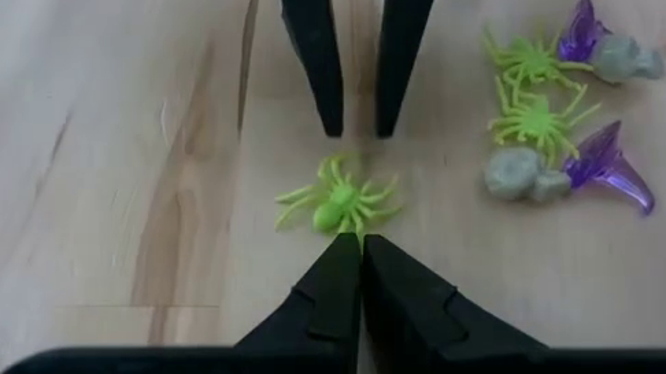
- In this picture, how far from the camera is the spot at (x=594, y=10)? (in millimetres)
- Around 150 mm.
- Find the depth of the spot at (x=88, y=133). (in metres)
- Its depth is about 0.132 m.
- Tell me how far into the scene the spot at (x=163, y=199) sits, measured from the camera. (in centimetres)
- 12.1 cm, roughly.
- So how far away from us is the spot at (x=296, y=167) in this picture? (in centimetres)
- Close to 12.4 cm.
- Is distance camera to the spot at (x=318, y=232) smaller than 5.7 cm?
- no
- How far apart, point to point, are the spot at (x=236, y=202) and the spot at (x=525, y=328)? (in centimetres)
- It's about 7.8 cm.
